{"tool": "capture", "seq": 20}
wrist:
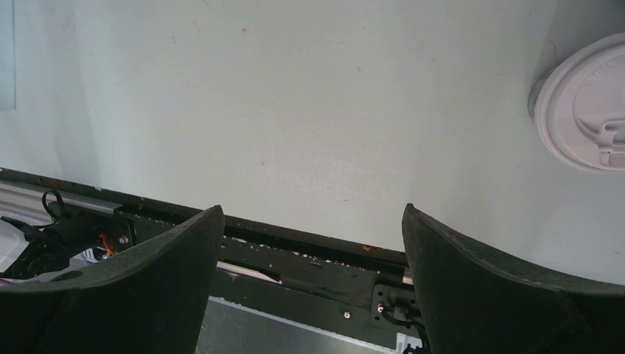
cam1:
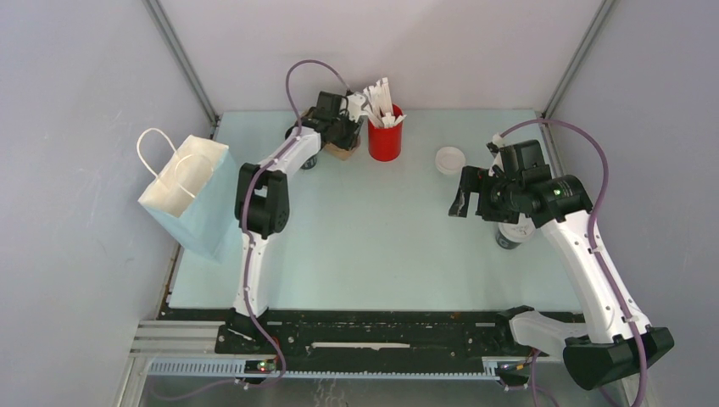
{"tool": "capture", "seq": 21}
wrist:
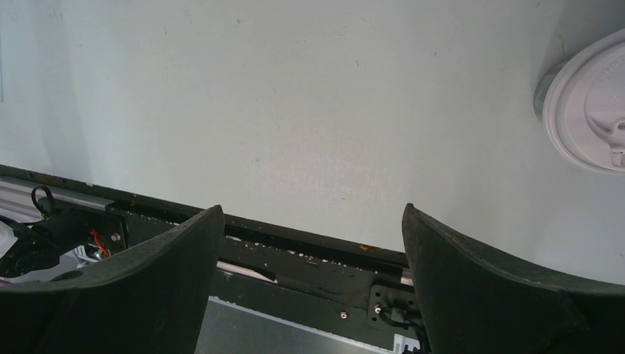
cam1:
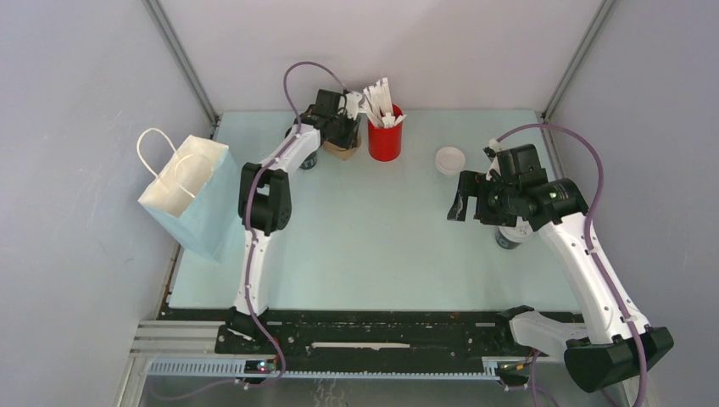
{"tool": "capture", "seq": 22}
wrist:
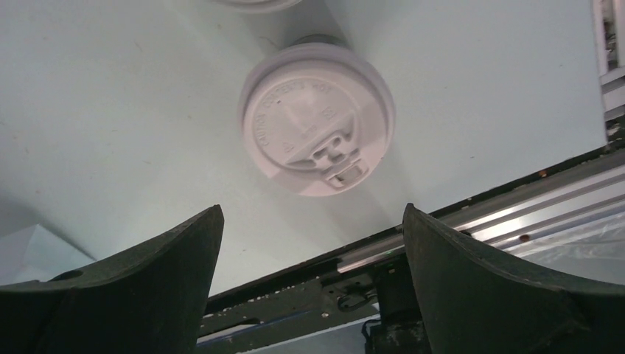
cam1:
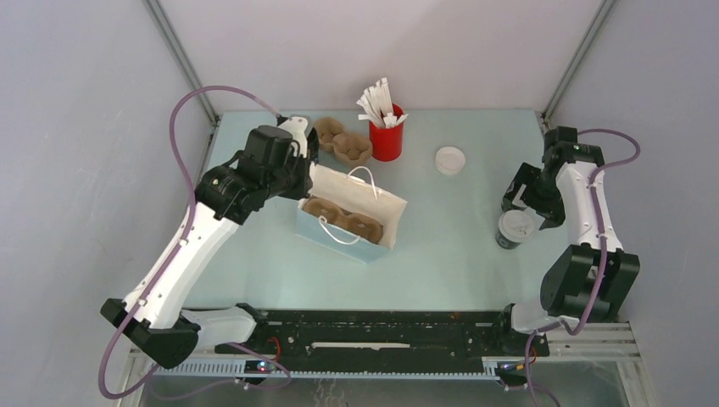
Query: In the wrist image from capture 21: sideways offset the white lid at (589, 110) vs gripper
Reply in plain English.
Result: Looks like 171 mm to the right.
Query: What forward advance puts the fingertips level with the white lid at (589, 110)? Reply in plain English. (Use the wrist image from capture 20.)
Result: It's 80 mm.
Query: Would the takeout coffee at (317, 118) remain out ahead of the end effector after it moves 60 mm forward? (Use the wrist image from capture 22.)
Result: no
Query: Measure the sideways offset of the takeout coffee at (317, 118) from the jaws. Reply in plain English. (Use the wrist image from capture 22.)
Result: 3 mm to the right, roughly.
